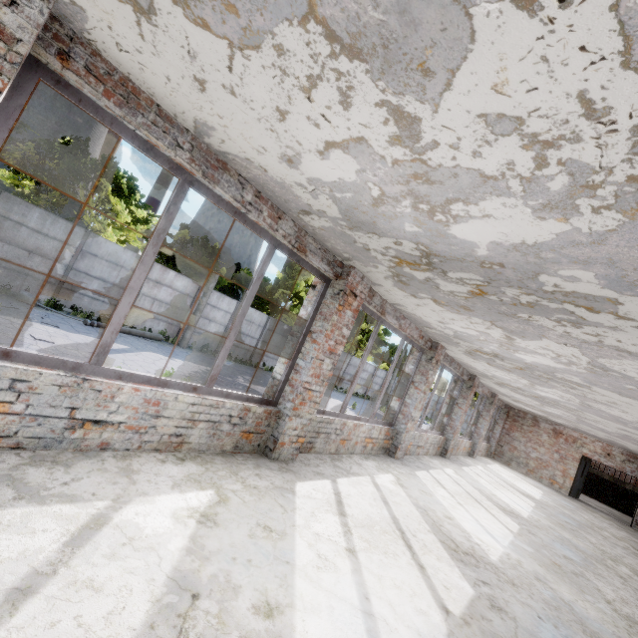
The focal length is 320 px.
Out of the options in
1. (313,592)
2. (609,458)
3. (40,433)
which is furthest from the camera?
(609,458)

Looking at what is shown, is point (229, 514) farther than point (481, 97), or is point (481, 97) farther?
point (229, 514)

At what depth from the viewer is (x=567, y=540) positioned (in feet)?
24.6

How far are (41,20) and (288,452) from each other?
513 centimetres

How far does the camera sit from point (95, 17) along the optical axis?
6.88 ft

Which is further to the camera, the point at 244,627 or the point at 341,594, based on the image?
the point at 341,594

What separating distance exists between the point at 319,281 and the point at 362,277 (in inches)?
28.0

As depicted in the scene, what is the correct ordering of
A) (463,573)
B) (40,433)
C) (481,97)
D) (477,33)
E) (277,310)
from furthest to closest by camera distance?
(277,310)
(463,573)
(40,433)
(481,97)
(477,33)

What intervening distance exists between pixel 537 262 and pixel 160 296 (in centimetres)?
1821

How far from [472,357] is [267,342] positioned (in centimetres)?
1742

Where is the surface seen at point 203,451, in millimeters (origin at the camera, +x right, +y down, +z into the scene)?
(-1469, 1685, 4070)

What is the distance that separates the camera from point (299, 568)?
9.02ft

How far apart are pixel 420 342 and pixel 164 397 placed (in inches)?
241

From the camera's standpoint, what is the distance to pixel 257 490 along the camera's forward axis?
372 cm

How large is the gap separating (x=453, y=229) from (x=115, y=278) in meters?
17.2

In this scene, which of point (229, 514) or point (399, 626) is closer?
point (399, 626)

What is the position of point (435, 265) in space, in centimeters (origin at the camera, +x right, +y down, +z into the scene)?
(134, -61, 367)

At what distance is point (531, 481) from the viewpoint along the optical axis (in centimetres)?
1548

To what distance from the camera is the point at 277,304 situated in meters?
26.9

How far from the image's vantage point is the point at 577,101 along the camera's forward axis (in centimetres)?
136

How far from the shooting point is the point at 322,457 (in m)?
5.89

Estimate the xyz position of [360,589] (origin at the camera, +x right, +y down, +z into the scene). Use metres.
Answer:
(0.37, 2.39, 2.82)

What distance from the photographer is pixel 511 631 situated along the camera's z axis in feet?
10.4
